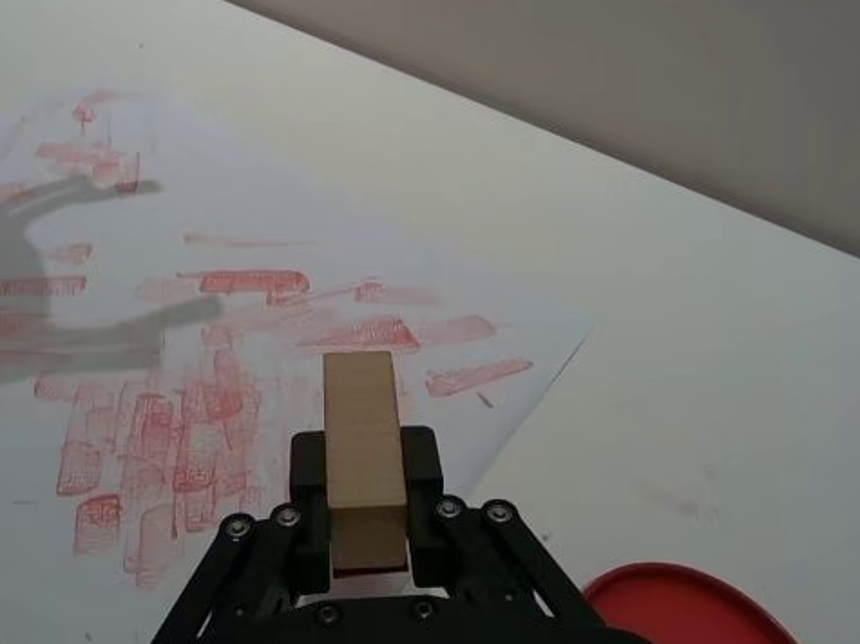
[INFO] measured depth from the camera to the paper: 0.247 m
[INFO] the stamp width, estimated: 0.017 m
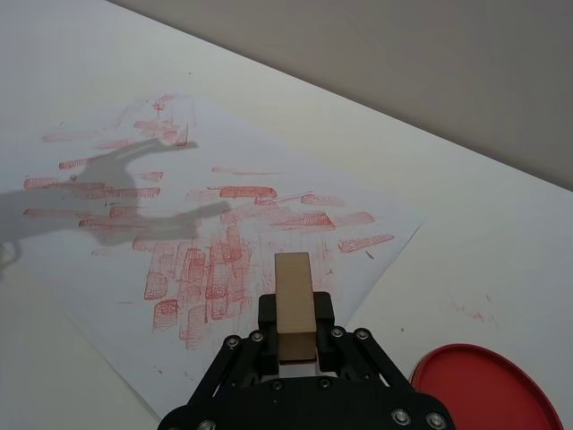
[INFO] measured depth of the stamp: 0.160 m
